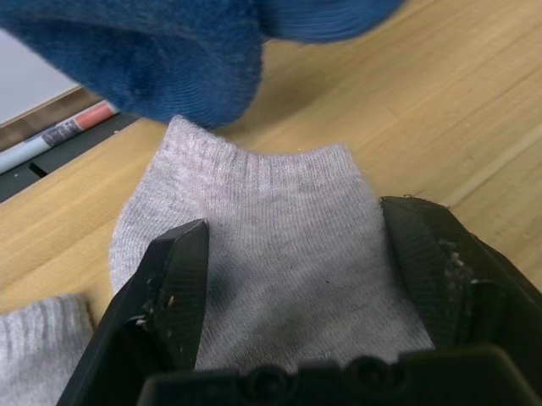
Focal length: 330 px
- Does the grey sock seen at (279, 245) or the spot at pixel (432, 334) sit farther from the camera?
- the grey sock seen at (279, 245)
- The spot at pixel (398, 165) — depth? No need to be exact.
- ~117 millimeters
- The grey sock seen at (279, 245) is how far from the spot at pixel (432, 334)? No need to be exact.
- ~45 millimeters
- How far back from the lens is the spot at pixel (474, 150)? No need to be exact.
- ~120 millimeters
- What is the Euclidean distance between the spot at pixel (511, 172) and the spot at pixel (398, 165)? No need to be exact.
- ~41 millimeters
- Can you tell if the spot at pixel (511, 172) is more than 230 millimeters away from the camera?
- no
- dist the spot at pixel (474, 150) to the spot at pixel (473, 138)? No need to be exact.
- ~6 millimeters
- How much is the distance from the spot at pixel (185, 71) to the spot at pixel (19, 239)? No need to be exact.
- ~86 millimeters
